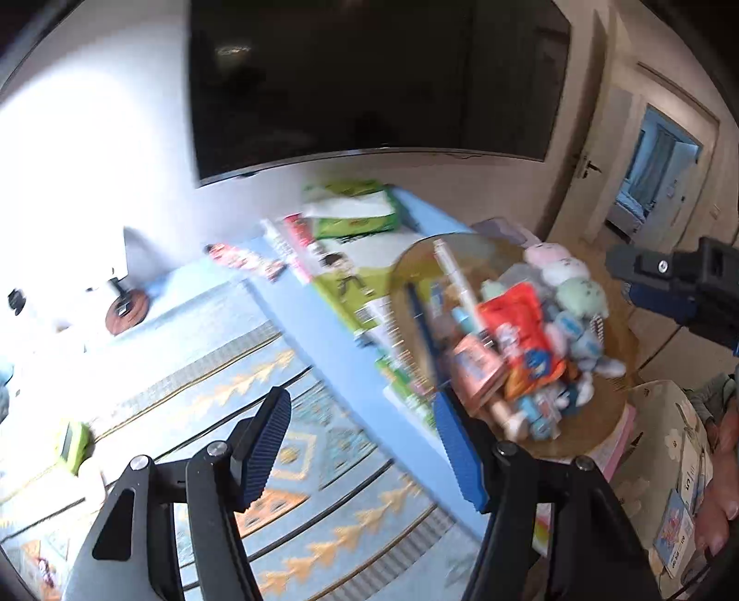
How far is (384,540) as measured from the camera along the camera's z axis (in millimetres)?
189

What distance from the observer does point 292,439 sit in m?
0.246

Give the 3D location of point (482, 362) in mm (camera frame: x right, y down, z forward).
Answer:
(87, 32, 192)

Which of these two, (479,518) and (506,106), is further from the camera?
(506,106)

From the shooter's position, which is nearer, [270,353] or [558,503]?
[558,503]

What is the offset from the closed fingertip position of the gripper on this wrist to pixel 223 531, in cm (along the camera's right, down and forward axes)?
(-3.0, 1.1, -8.7)

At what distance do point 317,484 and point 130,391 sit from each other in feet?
0.792

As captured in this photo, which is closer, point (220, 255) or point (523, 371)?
point (523, 371)

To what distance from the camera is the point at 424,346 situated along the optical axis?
0.209 m

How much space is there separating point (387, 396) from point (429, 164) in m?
0.534

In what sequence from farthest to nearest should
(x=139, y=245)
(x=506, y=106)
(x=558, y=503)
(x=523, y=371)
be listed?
(x=506, y=106), (x=139, y=245), (x=523, y=371), (x=558, y=503)

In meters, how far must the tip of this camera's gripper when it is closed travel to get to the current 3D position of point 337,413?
0.152

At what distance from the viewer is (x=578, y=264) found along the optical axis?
205mm

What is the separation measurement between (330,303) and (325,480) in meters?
0.193

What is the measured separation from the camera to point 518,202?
986mm

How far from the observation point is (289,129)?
10.44 inches

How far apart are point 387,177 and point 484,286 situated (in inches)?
14.87

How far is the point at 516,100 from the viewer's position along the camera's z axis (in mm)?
417

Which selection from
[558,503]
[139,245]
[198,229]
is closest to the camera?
[558,503]

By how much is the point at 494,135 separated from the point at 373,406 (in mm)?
578

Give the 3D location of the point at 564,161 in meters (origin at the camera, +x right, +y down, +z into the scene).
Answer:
(1.023, -0.792, 1.001)

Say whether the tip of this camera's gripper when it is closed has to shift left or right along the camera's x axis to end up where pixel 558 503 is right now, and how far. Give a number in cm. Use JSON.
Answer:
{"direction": "right", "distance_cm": 5.6}

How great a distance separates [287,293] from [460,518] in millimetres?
333

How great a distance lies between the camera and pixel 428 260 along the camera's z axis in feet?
0.930

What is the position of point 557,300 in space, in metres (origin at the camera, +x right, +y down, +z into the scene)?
(0.165, -0.015, 0.200)

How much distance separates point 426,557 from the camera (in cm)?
17.7

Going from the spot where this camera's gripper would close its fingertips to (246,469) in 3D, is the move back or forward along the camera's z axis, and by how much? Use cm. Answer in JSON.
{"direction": "back", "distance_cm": 6.5}
